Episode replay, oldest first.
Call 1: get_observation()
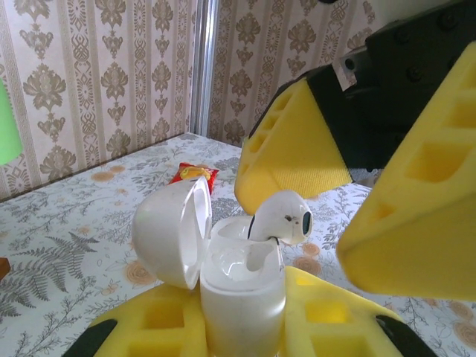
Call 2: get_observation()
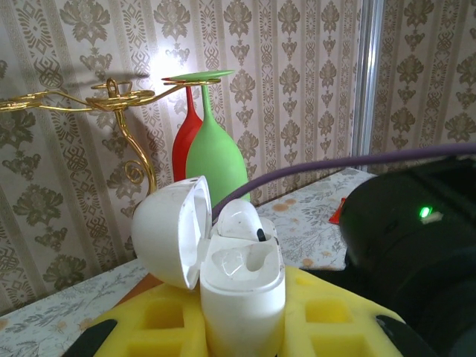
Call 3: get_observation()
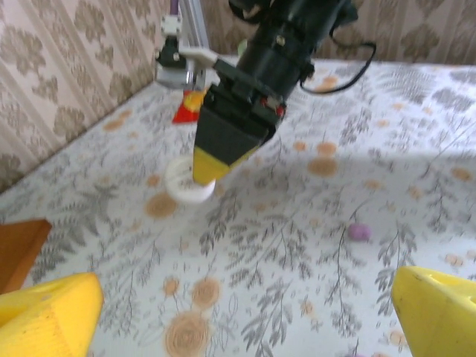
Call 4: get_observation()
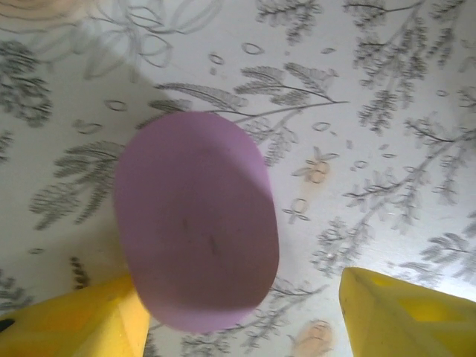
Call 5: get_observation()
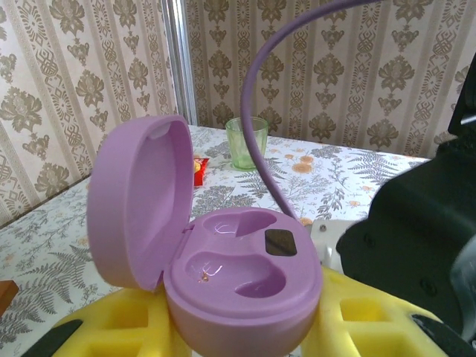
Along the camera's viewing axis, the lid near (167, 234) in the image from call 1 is 6.1 centimeters out.
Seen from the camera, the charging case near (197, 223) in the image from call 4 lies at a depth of 7.5 centimeters.
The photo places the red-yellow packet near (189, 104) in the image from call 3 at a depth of 54.1 centimeters.
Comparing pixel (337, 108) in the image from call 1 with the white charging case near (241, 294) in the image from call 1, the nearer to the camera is the white charging case near (241, 294) in the image from call 1.
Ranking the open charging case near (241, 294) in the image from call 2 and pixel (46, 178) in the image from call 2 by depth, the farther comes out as pixel (46, 178) in the image from call 2.
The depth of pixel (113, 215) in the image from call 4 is 9.0 centimeters.
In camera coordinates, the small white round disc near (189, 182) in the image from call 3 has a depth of 27.6 centimeters.
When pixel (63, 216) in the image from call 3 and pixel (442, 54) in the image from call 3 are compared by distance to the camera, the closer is pixel (63, 216) in the image from call 3.
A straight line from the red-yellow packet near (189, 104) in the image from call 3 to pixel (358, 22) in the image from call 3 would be 40.1 centimeters long.
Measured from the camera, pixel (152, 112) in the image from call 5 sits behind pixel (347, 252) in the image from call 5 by 61.9 centimeters.
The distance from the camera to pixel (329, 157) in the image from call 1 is 14.0 centimeters.
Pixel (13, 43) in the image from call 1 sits 41.1 centimeters from the camera.
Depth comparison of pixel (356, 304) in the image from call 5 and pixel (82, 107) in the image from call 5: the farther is pixel (82, 107) in the image from call 5.
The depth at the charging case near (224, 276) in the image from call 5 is 7.2 centimeters.
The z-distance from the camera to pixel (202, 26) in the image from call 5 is 73.5 centimeters.
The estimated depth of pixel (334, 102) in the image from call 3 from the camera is 50.4 centimeters.
